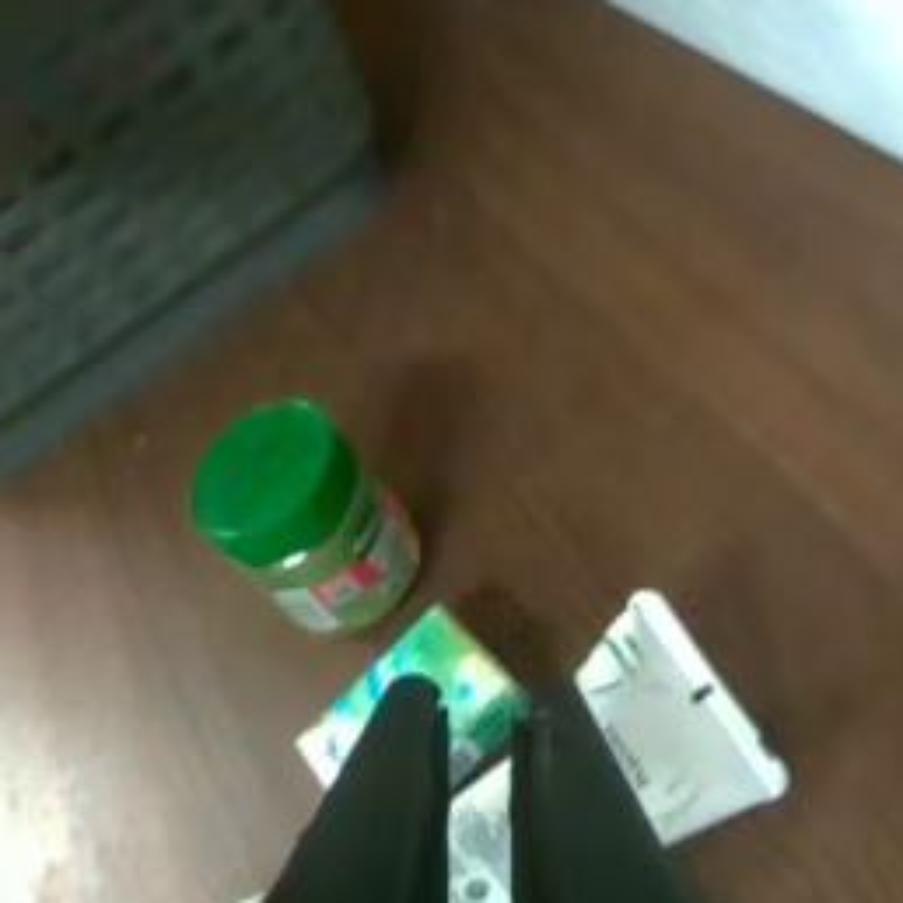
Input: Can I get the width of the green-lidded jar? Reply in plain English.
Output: The real width of the green-lidded jar is roughly 5.9 centimeters.
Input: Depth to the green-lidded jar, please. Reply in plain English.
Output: Looking through the camera, the green-lidded jar is about 42.8 centimeters away.
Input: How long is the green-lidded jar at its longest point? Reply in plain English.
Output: The estimated length of the green-lidded jar is 10.0 centimeters.
